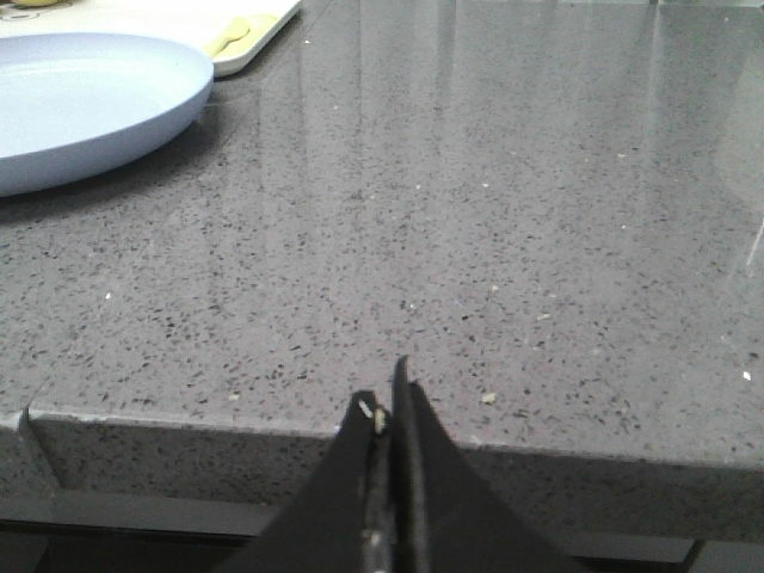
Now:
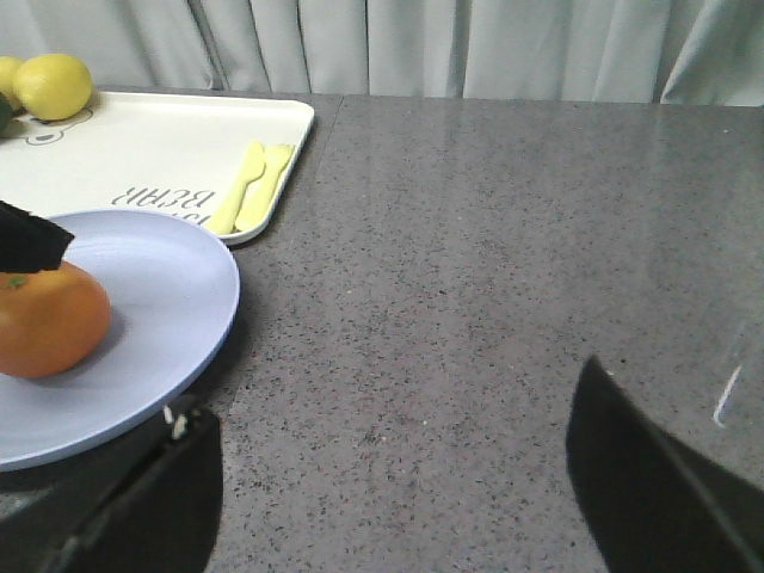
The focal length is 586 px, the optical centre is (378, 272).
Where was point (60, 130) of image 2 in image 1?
[36, 13]
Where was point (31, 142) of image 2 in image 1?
[6, 19]
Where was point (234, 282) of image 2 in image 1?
[208, 71]
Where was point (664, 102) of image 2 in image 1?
[662, 3]
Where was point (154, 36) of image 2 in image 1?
out of view
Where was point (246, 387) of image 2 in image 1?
[218, 164]
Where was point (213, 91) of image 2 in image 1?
out of view
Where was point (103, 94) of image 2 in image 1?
out of view
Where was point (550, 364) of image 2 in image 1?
[557, 151]
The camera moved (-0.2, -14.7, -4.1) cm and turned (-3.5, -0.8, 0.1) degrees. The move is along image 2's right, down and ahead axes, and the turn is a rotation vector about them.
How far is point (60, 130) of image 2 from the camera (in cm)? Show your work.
In image 1: (36, 13)
Lens distortion: small
Without the rotation = (36, 13) rotated by (3.5, 0.8, -0.1) degrees = (37, -28)
Disparity in y = -28 − 130 = -158 px
Pixels from centre = -28 − 272 = -300 px
Depth = (focal length × move down − pixels from centre × move ahead) ÷ disparity = (586 × (-14.7) − (-300) × (-4.1)) ÷ (-158) = (-8614.2 − 1230) ÷ (-158) = -9844.2 ÷ (-158) = 62.3 cm
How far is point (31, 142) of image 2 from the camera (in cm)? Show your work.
In image 1: (6, 19)
Lens distortion: small
Without the rotation = (6, 19) rotated by (3.5, 0.8, -0.1) degrees = (6, -22)
Disparity in y = -22 − 142 = -164 px
Pixels from centre = -22 − 272 = -294 px
Depth = (focal length × move down − pixels from centre × move ahead) ÷ disparity = (586 × (-14.7) − (-294) × (-4.1)) ÷ (-164) = (-8614.2 − 1205.4) ÷ (-164) = -9819.6 ÷ (-164) = 59.9 cm
